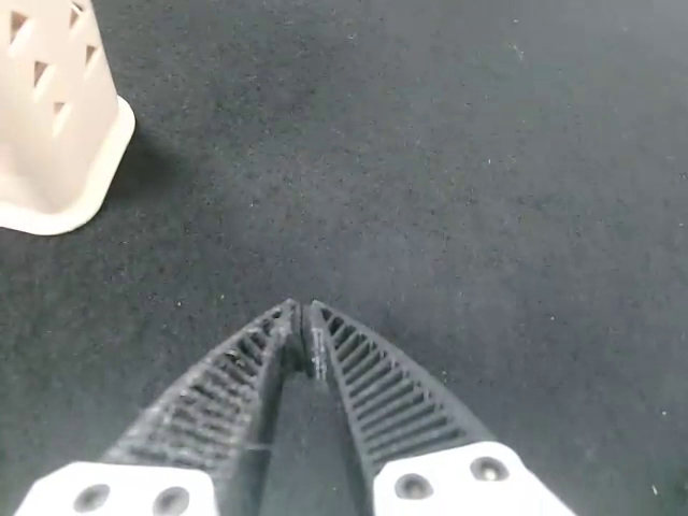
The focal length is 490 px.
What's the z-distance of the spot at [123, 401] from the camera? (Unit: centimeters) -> 16.3 centimeters.
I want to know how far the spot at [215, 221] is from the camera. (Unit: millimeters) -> 198 millimeters.
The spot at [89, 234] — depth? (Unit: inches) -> 7.4 inches.
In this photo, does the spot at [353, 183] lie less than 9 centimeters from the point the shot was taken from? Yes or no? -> No.
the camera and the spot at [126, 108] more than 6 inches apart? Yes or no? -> Yes.
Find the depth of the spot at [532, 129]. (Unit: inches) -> 9.7 inches.
